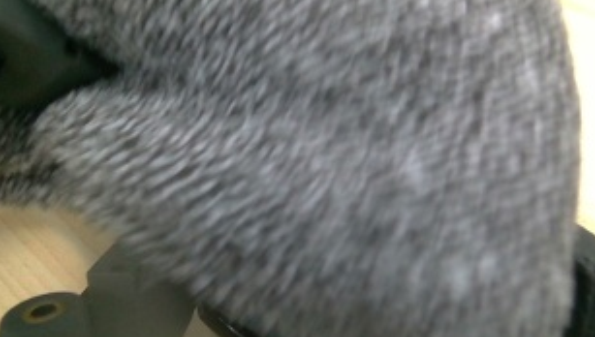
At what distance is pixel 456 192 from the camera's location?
0.062m

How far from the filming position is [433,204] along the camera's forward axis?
0.063 meters

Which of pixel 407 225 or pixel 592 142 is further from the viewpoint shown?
pixel 592 142

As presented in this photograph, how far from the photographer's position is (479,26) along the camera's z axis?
6.5 centimetres

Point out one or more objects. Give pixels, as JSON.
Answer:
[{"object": "cloth", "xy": [332, 155]}]

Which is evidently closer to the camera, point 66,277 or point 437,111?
point 437,111

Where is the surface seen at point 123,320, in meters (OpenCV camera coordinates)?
(-0.027, 0.024, 0.065)

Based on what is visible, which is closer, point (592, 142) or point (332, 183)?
point (332, 183)

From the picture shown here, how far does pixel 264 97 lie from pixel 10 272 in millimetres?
84

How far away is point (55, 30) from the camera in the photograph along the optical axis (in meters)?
0.074

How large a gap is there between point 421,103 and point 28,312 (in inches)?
2.59

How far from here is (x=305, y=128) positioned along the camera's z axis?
68 mm

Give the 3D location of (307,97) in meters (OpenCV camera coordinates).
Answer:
(0.002, -0.011, 0.068)

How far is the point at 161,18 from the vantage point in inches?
2.80

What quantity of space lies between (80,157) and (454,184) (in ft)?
0.210

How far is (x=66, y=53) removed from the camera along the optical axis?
0.248 ft

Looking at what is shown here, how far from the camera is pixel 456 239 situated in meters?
0.062

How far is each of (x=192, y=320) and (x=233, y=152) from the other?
1.89 inches
